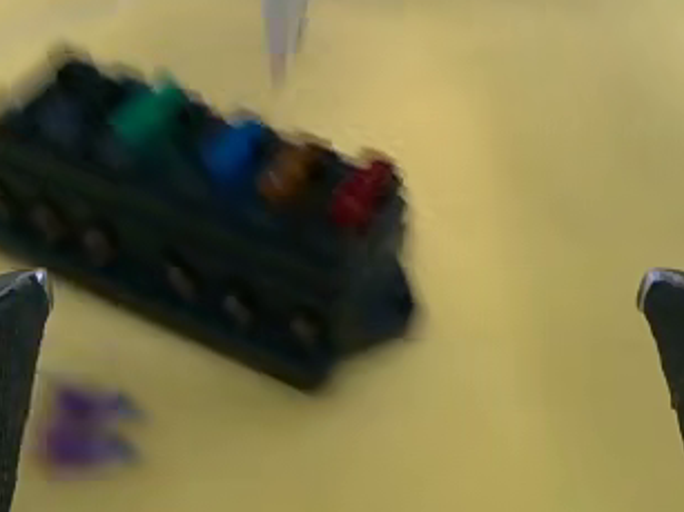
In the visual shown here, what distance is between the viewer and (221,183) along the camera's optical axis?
18.0 centimetres

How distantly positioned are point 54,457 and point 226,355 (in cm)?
4.2

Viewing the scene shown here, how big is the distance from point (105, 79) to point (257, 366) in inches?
2.90

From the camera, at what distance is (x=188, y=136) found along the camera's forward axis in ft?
0.61

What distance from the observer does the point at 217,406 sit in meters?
0.18

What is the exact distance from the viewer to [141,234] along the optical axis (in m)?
0.18

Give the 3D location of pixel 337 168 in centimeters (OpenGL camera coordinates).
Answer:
(-0.1, 1.9, -18.7)

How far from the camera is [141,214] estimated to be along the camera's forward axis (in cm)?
17.9

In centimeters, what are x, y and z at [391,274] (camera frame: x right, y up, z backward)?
(1.0, -0.4, -19.4)

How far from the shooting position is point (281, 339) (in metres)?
0.18

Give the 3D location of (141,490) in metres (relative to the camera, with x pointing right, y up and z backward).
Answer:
(-0.037, -0.044, -0.162)

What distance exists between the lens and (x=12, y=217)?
193 millimetres

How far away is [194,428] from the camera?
176 mm

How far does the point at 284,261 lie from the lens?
0.17 m
